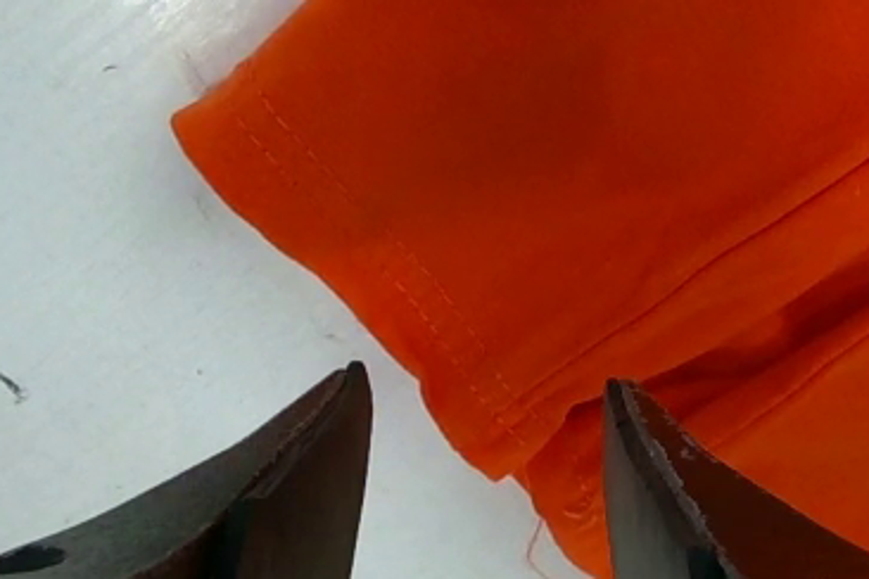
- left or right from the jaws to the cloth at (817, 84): right
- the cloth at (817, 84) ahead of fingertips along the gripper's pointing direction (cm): 5.8
